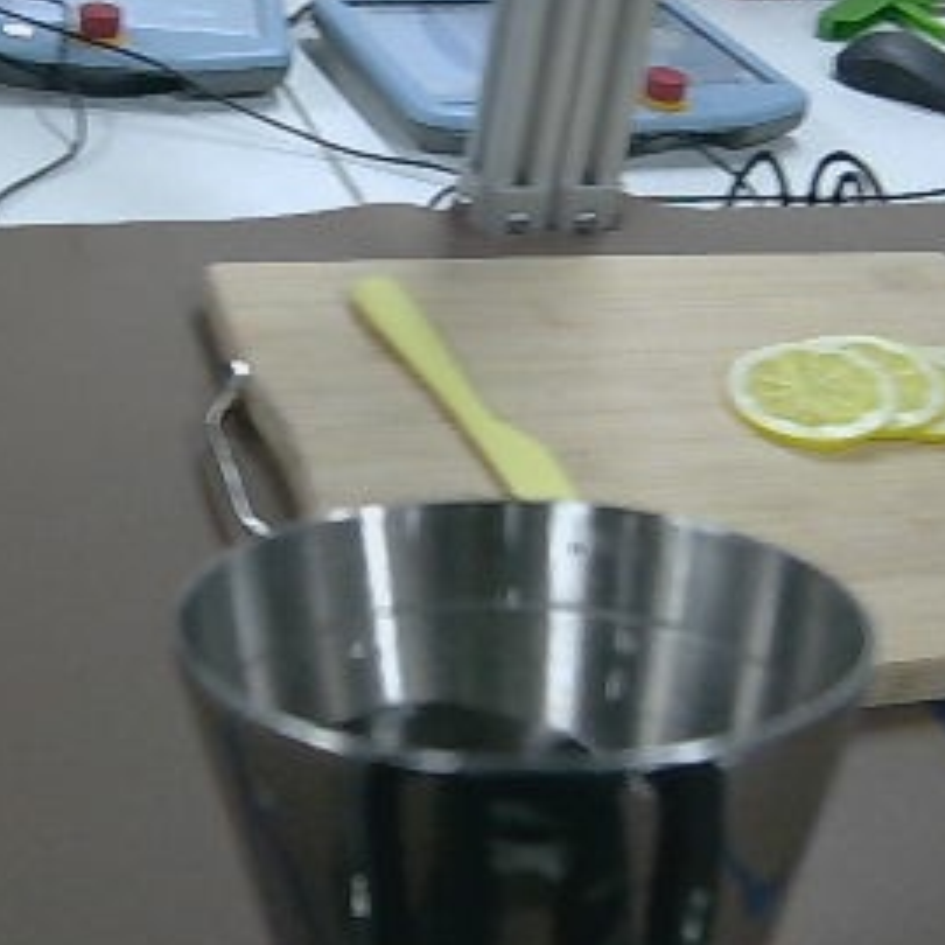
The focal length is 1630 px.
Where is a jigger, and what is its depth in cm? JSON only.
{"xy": [593, 771], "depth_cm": 9.1}
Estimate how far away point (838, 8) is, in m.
1.331
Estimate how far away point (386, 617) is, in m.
0.134
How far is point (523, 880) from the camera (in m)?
0.095
